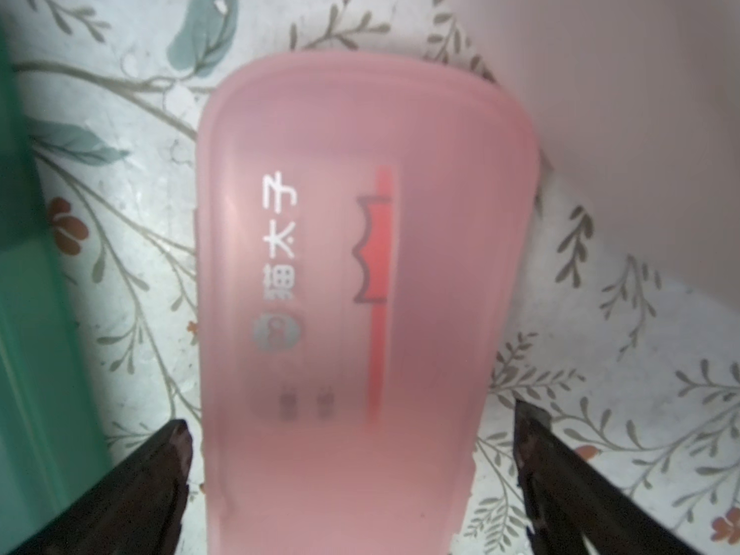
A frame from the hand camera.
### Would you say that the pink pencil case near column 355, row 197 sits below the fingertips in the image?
No.

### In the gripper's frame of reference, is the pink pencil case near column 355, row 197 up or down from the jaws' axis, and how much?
Up by 6.5 cm.

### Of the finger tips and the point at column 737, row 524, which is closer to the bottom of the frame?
The point at column 737, row 524.

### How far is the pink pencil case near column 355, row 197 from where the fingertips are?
Around 6.5 cm.

